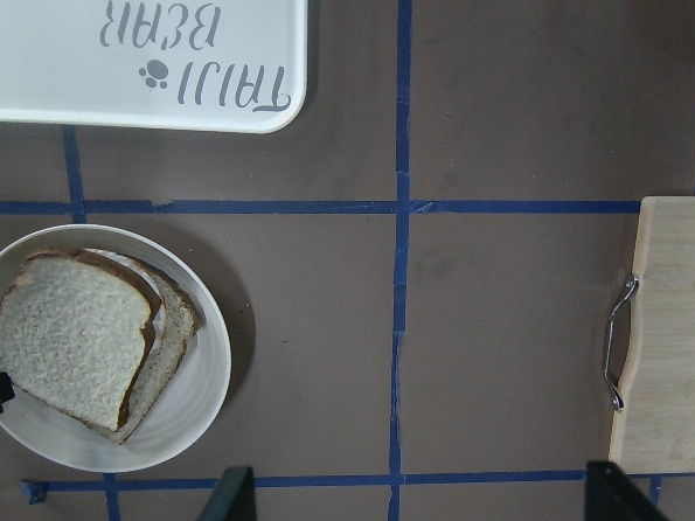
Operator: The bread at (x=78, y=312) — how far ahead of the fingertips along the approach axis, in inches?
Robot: 8.8 inches
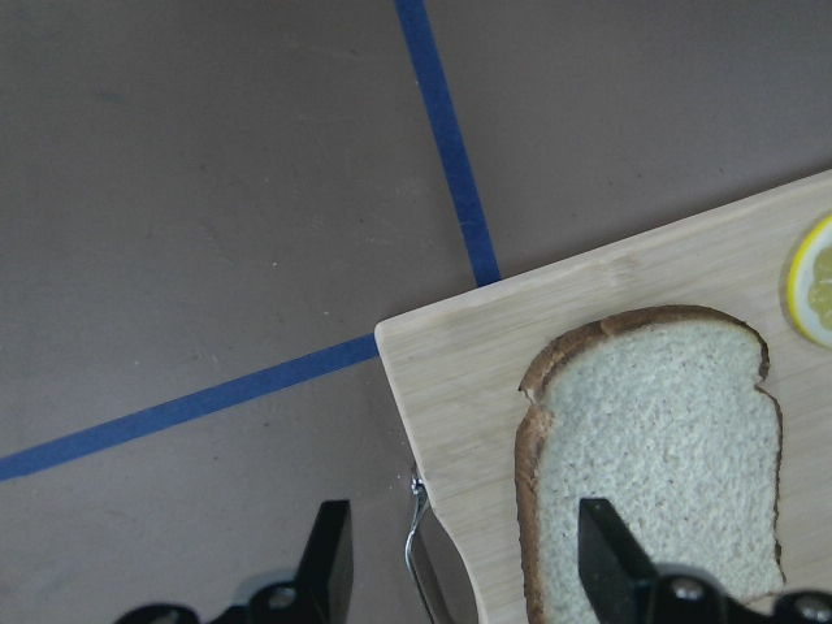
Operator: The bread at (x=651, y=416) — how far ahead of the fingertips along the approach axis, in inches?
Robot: 2.8 inches
